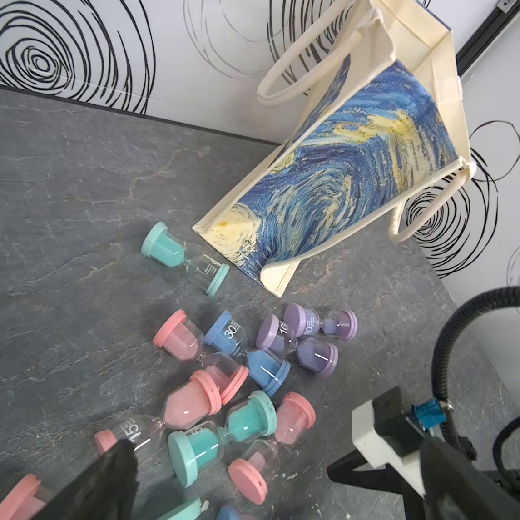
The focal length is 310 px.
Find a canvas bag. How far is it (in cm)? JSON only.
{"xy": [378, 141], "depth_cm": 31.7}
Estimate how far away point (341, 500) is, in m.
0.349
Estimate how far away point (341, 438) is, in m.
0.388
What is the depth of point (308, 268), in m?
0.513
